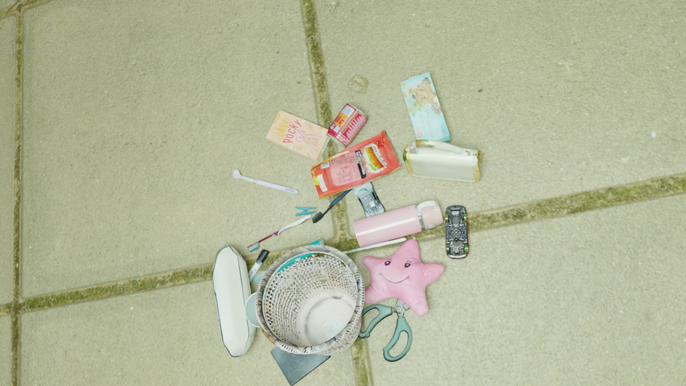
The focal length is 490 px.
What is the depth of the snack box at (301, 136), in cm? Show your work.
Opposite edges: (271, 124), (325, 148)
Actual span across the view ≈ 15.0 cm
Span in the image = √((325 − 271)² + (148 − 124)²) = 59 px
Distance from the camera = focal length × actual span / span in the image = 490 × 15.0 / 59 = 124.6 cm
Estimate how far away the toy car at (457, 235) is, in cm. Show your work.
Opposite edges: (456, 205), (457, 258)
Actual span across the view ≈ 11.9 cm
Span in the image = √((457 − 456)² + (258 − 205)²) = 53 px
Distance from the camera = focal length × actual span / span in the image = 490 × 11.9 / 53 = 110.0 cm
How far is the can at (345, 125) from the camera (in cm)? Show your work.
Opposite edges: (358, 108), (336, 141)
Actual span across the view ≈ 9.7 cm
Span in the image = √((358 − 336)² + (141 − 108)²) = 40 px
Distance from the camera = focal length × actual span / span in the image = 490 × 9.7 / 40 = 118.8 cm
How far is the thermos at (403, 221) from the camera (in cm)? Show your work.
Opposite edges: (355, 235), (441, 211)
Actual span across the view ≈ 20.2 cm
Span in the image = √((441 − 355)² + (235 − 211)²) = 89 px
Distance from the camera = focal length × actual span / span in the image = 490 × 20.2 / 89 = 111.2 cm
